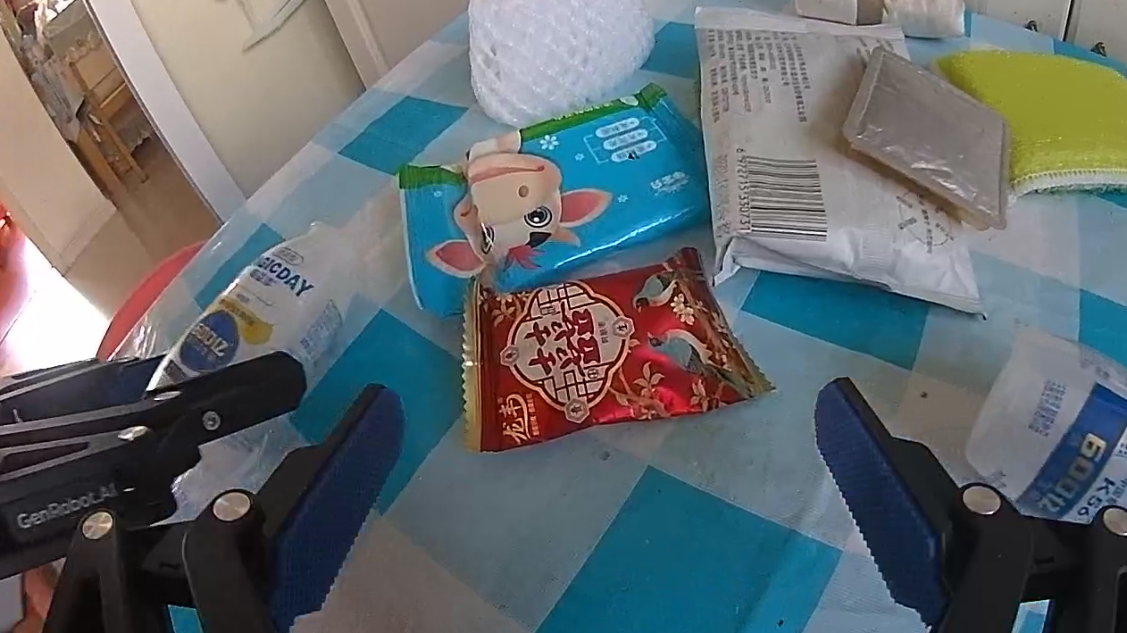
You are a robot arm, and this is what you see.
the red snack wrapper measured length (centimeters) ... 7.6
